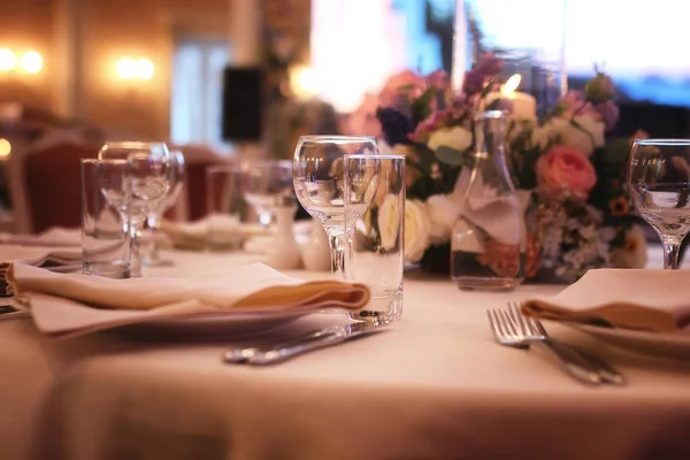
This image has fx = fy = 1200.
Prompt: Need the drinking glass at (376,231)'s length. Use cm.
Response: About 14.9cm, I think.

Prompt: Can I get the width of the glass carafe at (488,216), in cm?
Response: 6.8cm wide.

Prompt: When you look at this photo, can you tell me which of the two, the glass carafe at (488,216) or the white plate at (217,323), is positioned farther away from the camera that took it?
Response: The farther one is the glass carafe.

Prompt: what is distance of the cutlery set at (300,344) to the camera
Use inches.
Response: Depth: 37.1in.

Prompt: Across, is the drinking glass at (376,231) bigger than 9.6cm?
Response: no

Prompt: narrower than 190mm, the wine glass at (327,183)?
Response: yes

